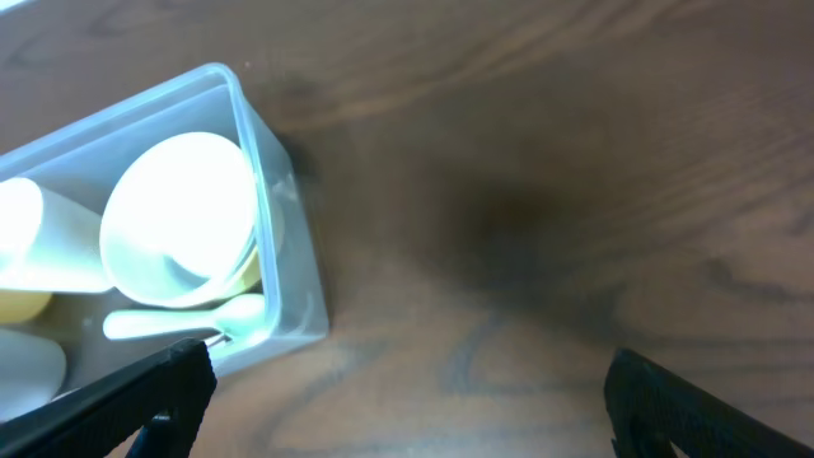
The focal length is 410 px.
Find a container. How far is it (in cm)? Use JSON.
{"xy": [78, 159], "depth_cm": 28.5}
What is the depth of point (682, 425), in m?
0.069
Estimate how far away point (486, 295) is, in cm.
27.5
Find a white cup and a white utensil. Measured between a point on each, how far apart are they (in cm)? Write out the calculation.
White cup: at (48, 227), depth: about 27.2 cm
White utensil: at (235, 318), depth: about 29.1 cm
Offset across the image: about 13.5 cm
Depth offset = 29.1 - 27.2 = 1.9 cm
Straight-line distance = sqrt(offset across the image^2 + depth offset^2) = sqrt(13.5^2 + 1.9^2) = 13.6 cm
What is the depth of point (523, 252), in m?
0.278
